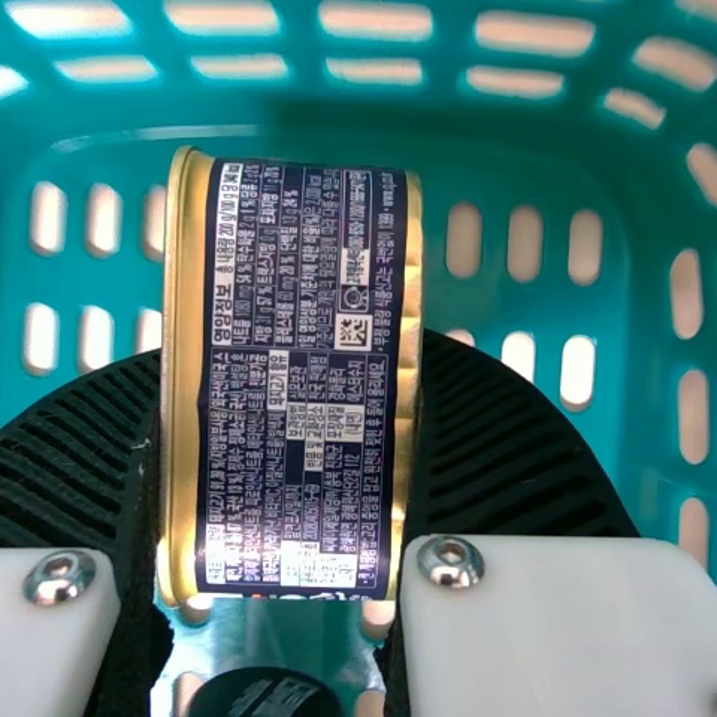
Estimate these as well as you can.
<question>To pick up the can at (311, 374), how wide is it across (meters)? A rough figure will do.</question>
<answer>Looks like 0.05 m.</answer>
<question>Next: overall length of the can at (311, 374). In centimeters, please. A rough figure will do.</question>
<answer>around 8 cm</answer>
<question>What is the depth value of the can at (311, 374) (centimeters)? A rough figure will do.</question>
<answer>I'd estimate 11 cm.</answer>
